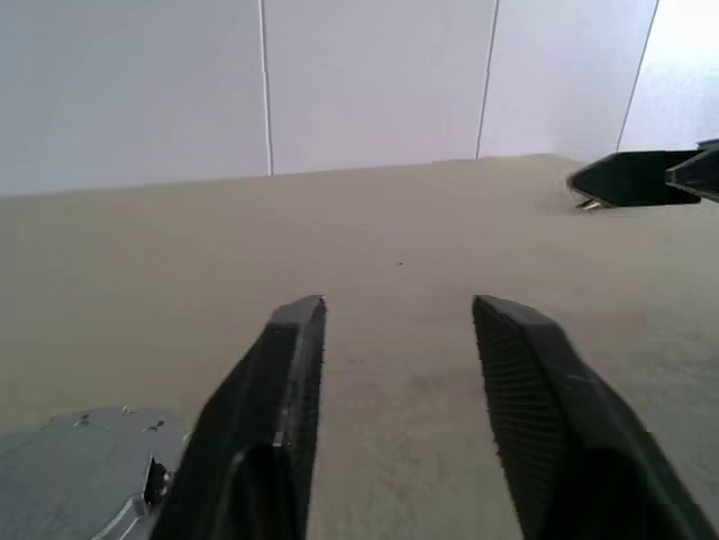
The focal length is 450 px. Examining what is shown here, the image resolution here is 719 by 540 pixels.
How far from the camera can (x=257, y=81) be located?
63.5cm

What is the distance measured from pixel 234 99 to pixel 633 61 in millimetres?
799

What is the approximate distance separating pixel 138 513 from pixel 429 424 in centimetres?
12.7

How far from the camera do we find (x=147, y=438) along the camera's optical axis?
7.31 inches

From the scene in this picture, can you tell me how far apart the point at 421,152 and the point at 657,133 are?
0.573 meters

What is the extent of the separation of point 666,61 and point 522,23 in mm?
359

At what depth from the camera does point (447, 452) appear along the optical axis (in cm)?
19.9

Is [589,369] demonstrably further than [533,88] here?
No

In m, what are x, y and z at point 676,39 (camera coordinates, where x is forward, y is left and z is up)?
(0.875, -0.635, 0.464)

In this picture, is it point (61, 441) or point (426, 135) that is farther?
point (426, 135)

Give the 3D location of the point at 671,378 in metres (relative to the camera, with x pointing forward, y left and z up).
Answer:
(0.253, -0.180, -0.062)

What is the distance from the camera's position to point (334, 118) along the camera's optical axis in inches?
27.54

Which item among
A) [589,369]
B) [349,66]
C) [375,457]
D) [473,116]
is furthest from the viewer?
[473,116]

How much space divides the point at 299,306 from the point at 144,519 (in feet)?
0.388

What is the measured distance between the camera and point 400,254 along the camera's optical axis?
1.345ft

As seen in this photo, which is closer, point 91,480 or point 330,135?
point 91,480

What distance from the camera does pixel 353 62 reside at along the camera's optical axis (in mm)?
679

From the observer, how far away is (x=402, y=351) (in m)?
0.269

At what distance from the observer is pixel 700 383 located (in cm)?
24.9

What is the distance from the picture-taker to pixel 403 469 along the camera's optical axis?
0.624ft

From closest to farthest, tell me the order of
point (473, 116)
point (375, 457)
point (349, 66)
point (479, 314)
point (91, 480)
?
point (479, 314), point (91, 480), point (375, 457), point (349, 66), point (473, 116)

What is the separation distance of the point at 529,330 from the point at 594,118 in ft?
3.271

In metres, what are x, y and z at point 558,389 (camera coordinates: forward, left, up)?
(0.066, -0.030, -0.018)
